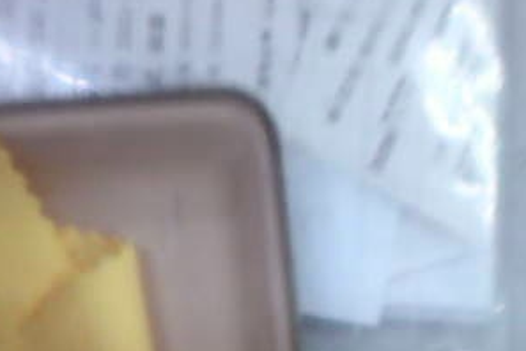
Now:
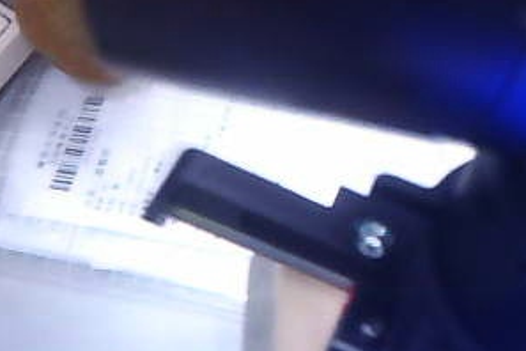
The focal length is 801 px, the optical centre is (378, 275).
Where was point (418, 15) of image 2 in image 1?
moved
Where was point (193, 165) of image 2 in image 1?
moved
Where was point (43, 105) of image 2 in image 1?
out of view
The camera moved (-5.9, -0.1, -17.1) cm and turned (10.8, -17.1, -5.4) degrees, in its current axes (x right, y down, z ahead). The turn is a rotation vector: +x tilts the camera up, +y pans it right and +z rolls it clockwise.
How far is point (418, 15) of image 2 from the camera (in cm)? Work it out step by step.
Same point in image 1: it moved, so can't triangulate
Depth by eye ≈ 7.8 cm
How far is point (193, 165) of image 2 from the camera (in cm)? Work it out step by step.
Same point in image 1: it moved, so can't triangulate
Depth by eye ≈ 17.0 cm
